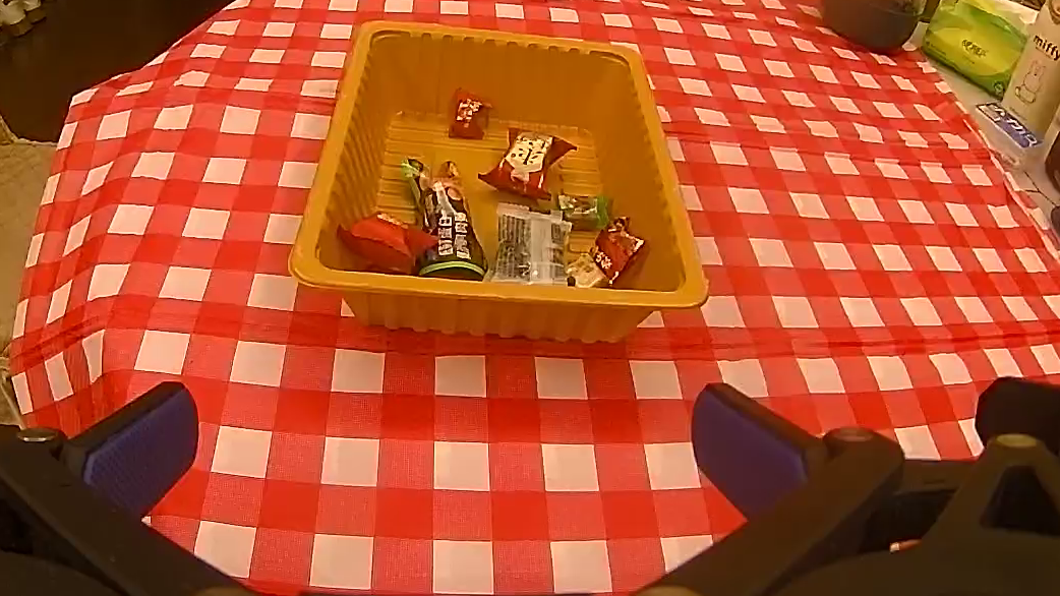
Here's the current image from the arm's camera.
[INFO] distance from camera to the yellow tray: 58.6cm.
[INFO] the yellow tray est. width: 21.7cm.
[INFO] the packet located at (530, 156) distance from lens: 52.0cm.
